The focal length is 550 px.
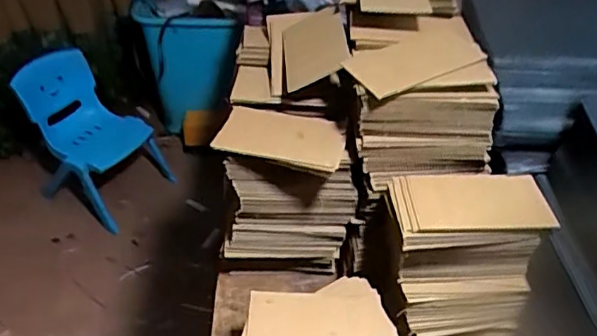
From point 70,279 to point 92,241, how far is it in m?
0.15

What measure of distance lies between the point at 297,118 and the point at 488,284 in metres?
0.28

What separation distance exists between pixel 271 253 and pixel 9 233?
1484 mm

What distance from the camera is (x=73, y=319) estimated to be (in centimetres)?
159.2

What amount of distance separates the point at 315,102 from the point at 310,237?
6.60 inches

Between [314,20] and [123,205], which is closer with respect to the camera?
[314,20]

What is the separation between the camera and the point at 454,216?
2.058 feet

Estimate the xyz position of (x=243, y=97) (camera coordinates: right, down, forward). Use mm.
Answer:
(-66, -86, 667)

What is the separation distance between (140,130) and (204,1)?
518mm

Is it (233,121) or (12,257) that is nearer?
(233,121)

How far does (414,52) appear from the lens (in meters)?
0.64

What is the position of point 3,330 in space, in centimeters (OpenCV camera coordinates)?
(-82.5, 45.3, 154.3)

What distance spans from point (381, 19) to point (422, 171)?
175 mm

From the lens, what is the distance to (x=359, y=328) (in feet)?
1.84

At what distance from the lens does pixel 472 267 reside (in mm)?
582

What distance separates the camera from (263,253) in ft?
2.29

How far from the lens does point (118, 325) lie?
1.60 metres

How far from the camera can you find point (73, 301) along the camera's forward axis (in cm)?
162.5

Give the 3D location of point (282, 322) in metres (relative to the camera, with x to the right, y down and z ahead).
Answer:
(-0.016, 0.159, 0.566)

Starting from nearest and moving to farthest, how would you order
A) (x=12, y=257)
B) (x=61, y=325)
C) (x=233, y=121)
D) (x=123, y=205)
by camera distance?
1. (x=233, y=121)
2. (x=61, y=325)
3. (x=12, y=257)
4. (x=123, y=205)

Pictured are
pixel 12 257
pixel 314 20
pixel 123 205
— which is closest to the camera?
pixel 314 20

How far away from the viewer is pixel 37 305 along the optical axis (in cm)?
161.0

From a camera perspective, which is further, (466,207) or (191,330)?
(191,330)
